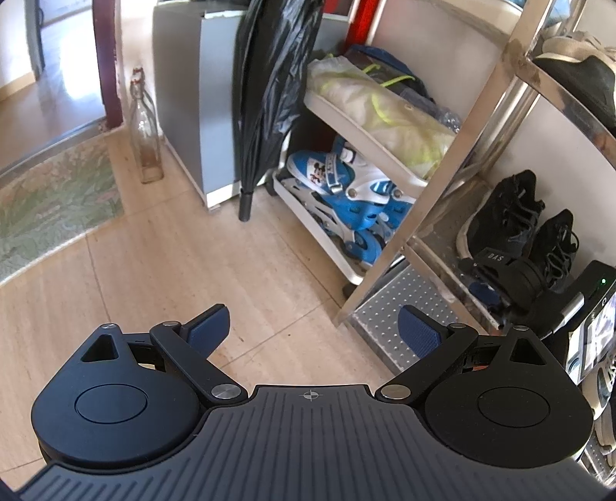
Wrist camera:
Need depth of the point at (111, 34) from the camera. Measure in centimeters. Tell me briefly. About 53.5 centimetres from the camera.
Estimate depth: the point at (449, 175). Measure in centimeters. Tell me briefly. It's roughly 25.3 centimetres from the lens.
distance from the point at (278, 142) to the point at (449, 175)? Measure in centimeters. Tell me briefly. approx 34.0 centimetres
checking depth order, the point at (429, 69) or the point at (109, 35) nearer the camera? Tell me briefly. The closer one is the point at (429, 69).
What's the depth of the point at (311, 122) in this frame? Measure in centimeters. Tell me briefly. 57.9 centimetres or so.
